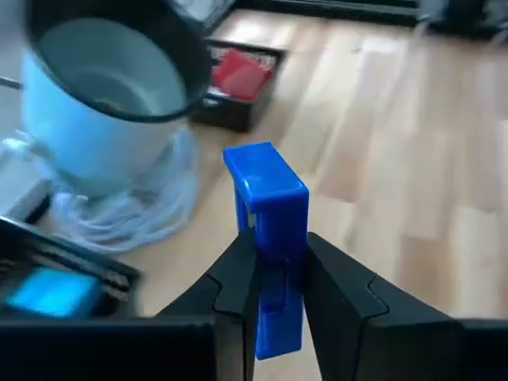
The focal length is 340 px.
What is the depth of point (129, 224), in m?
0.292
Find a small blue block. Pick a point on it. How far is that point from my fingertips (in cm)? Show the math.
Where the fingertips would meet: pixel (279, 253), depth ≈ 11.0 cm
Small blue block: pixel (267, 201), depth ≈ 8.5 cm
Forward = object depth - fingertip depth = 8.5 - 11.0 = -2.5 cm
Right of the fingertips ≈ -0.5 cm
Down from the fingertips ≈ -1.7 cm
Straight-line distance = √(forward² + right² + down²) = √((-2.5)² + (-0.5)² + (-1.7)²) = 3.1 cm
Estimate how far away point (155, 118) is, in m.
0.191
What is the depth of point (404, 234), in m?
0.295
